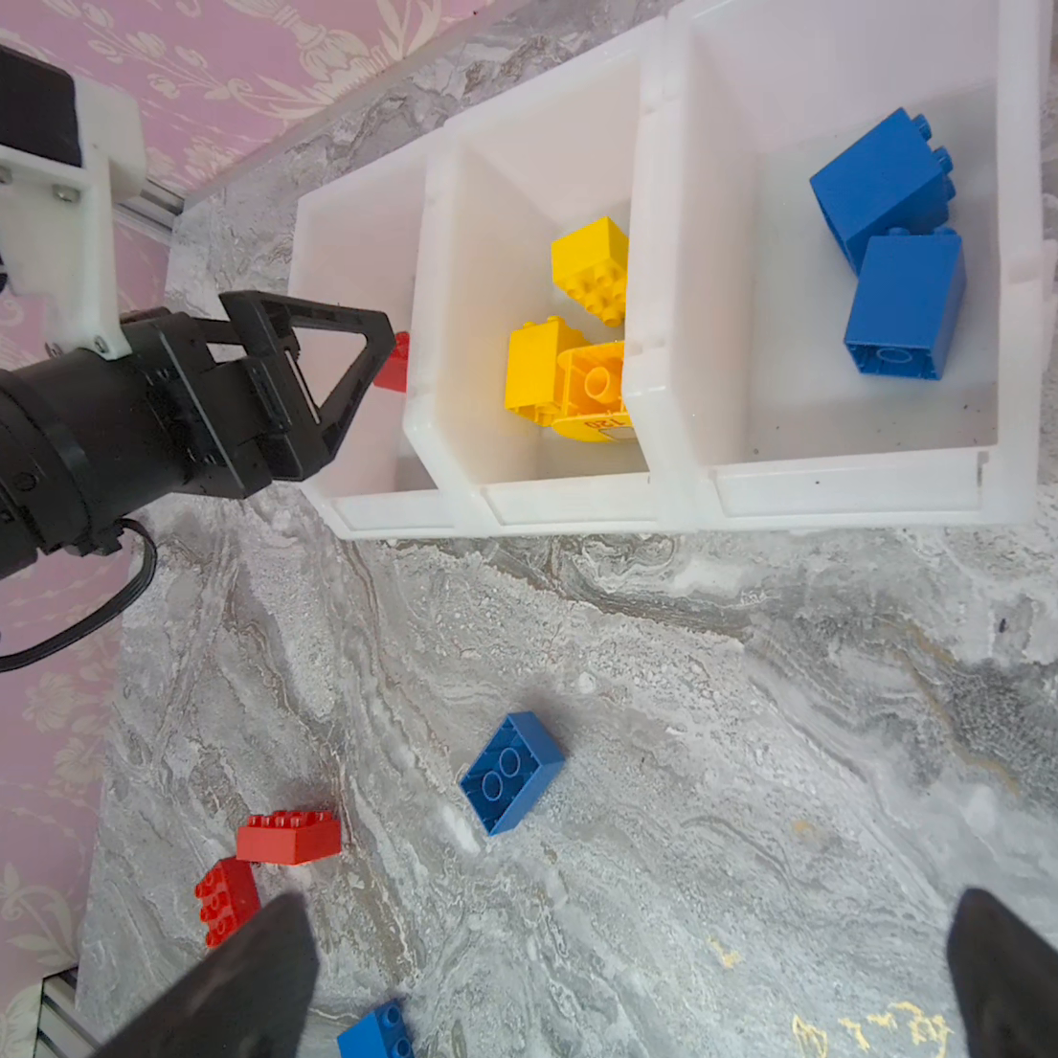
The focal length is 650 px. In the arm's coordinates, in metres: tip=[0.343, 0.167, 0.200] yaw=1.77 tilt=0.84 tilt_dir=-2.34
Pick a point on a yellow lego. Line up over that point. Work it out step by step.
Yellow lego: at (592, 253)
Going straight down, the gripper lands at: (876, 783)
Offset right in the image: about -0.094 m
Offset up in the image: about 0.214 m
Image right, in the arm's axes = (cos(yaw), sin(yaw)) = (cos(1.77), sin(1.77)) = (-0.198, 0.980)
Image up, in the arm's axes = (-sin(yaw), cos(yaw)) = (-0.980, -0.198)
Move = offset right * image right + offset up * image up = -0.094 * (-0.198, 0.980) + 0.214 * (-0.980, -0.198) = (-0.191, -0.134) m
Target = tip + move = (0.343, 0.167) + (-0.191, -0.134) = (0.152, 0.033) m
Distance to move = sqrt((-0.191)^2 + (-0.134)^2) = 0.233 m
Lined up before the move (within 0.02 m)? 0.233 >= 0.02, so no
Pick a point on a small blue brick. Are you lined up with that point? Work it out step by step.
Small blue brick: at (911, 289)
Going straight down, the gripper lands at: (876, 783)
Offset right in the image: about 0.032 m
Offset up in the image: about 0.164 m
Image right, in the arm's axes = (cos(yaw), sin(yaw)) = (cos(1.77), sin(1.77)) = (-0.198, 0.980)
Image up, in the arm's axes = (-sin(yaw), cos(yaw)) = (-0.980, -0.198)
Move = offset right * image right + offset up * image up = 0.032 * (-0.198, 0.980) + 0.164 * (-0.980, -0.198) = (-0.167, -0.001) m
Target = tip + move = (0.343, 0.167) + (-0.167, -0.001) = (0.176, 0.166) m
Distance to move = sqrt((-0.167)^2 + (-0.001)^2) = 0.167 m
Lined up (within 0.02 m)? 0.167 >= 0.02, so no
